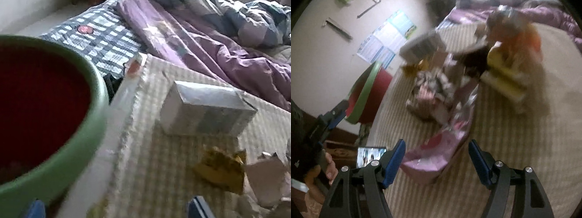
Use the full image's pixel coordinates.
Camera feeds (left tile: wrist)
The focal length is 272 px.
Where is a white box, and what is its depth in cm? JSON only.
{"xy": [208, 111], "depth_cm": 26.8}
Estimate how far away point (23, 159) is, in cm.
32.7
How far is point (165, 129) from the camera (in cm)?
29.4
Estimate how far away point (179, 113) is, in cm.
27.3
